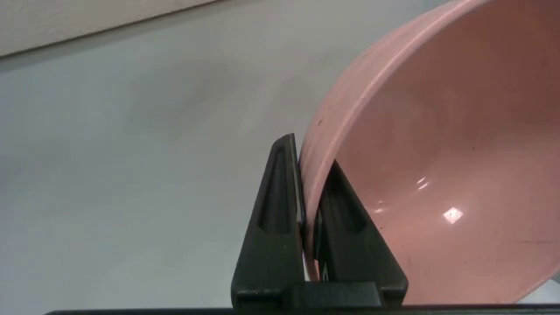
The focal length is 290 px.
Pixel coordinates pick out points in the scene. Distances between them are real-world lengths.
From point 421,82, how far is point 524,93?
44 mm

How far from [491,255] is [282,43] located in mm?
152

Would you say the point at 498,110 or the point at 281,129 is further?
the point at 281,129

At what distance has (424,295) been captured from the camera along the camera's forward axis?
136mm

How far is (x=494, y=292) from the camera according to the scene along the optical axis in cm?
13.5

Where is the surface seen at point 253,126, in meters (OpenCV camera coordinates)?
(-0.015, -0.021, 0.175)

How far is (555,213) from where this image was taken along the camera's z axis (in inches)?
5.18

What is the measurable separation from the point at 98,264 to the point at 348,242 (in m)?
0.162

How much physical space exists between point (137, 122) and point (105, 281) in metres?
0.111

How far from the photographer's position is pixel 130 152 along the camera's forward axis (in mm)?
140

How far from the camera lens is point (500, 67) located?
0.388 feet

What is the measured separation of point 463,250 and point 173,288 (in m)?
0.199

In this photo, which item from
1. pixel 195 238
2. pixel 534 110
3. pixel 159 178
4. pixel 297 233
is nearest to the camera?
pixel 297 233

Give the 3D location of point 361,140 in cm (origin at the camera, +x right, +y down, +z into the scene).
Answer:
(3.9, -0.9, 13.4)

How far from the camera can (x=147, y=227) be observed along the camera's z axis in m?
0.172

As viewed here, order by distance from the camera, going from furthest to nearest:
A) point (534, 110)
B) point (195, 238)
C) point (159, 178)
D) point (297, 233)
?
point (195, 238) → point (159, 178) → point (534, 110) → point (297, 233)

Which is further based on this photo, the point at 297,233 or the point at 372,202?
the point at 372,202

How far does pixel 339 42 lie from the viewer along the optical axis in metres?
0.176

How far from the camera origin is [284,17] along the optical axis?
0.146 meters

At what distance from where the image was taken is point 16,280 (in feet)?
0.471

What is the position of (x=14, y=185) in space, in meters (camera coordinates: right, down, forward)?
(-0.110, 0.010, 0.119)

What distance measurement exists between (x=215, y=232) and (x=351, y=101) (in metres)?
0.165
